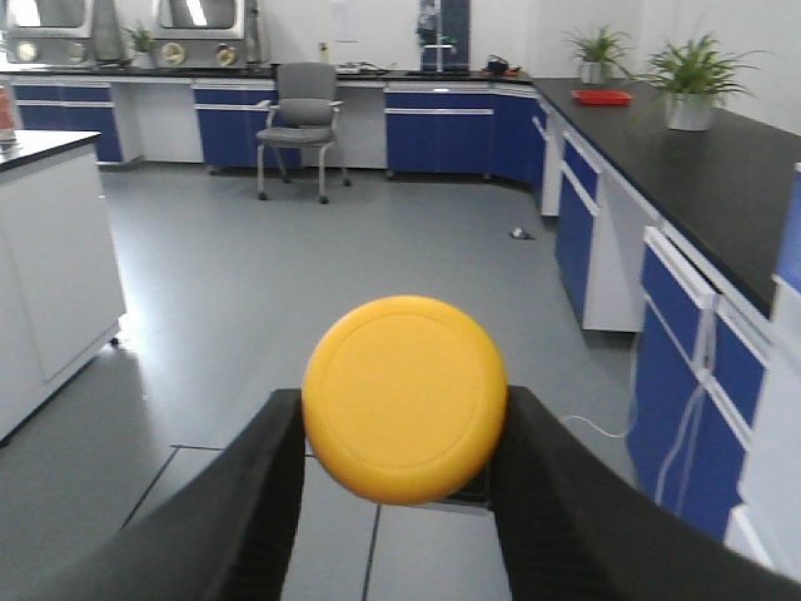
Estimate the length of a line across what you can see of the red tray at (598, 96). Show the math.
True size ≈ 27.2 cm
Edge pixels: (573, 96), (631, 98)
Size in pixels = √((631 - 573)² + (98 - 96)²) = 58 px
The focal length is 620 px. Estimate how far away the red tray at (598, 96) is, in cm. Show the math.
Depth = focal length × true size / size in pixels = 620 × 27.2 / 58 = 290.8 cm
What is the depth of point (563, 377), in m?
2.146
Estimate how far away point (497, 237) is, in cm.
353.3
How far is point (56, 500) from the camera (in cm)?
159.6
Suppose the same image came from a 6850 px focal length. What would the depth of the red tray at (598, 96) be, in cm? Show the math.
Depth = focal length × true size / size in pixels = 6850 × 27.2 / 58 = 3212.4 cm
